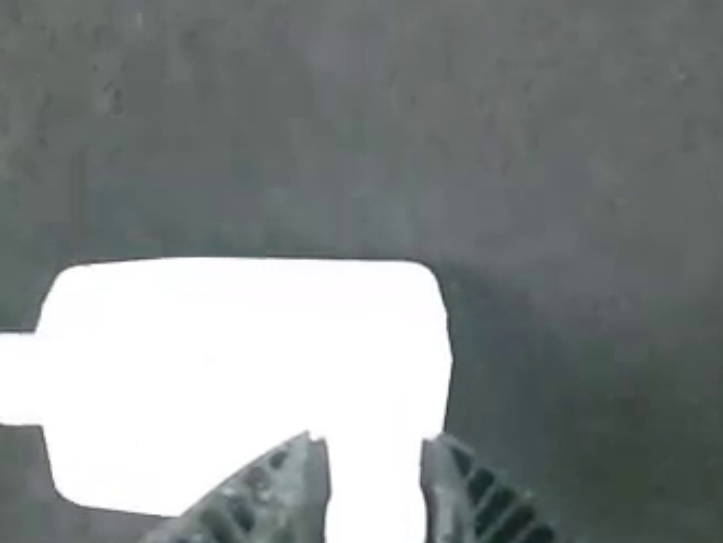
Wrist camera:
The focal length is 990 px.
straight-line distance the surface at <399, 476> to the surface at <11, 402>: 5.1 cm
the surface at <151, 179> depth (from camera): 12.3 cm
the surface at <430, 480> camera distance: 12.0 cm
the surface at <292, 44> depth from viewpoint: 11.5 cm
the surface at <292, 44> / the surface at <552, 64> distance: 2.9 cm
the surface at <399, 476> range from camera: 12.4 cm
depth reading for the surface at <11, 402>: 13.1 cm
